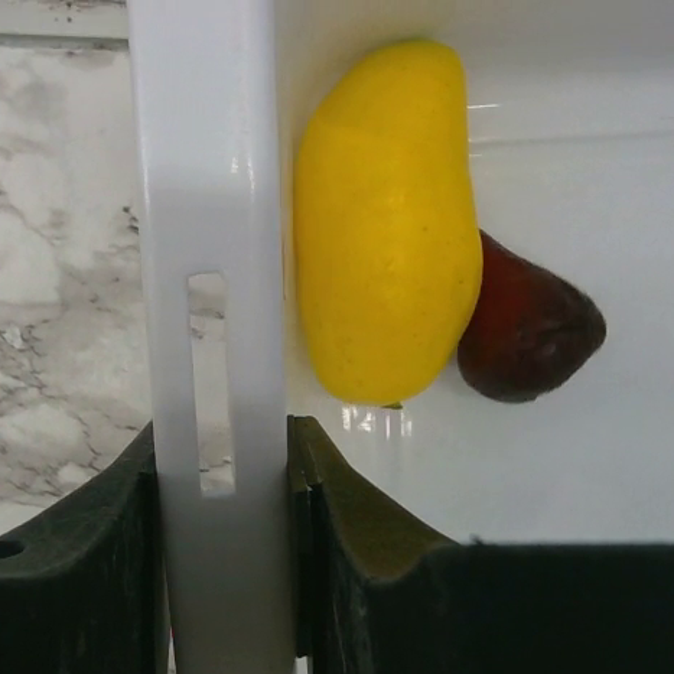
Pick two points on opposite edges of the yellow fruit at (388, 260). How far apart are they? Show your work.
Actual span ≈ 12.4 cm
Edge pixels: (377, 51), (396, 401)
Span in pixels = sqrt((396 - 377)^2 + (401 - 51)^2) = 351 px
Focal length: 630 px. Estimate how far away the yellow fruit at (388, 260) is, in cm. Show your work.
Depth = focal length * actual span / span in pixels = 630 * 12.4 / 351 = 22.3 cm
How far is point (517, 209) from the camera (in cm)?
26.9
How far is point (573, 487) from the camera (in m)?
0.282
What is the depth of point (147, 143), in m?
0.097
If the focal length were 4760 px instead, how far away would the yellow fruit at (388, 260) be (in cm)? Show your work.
Depth = focal length * actual span / span in pixels = 4760 * 12.4 / 351 = 168.2 cm
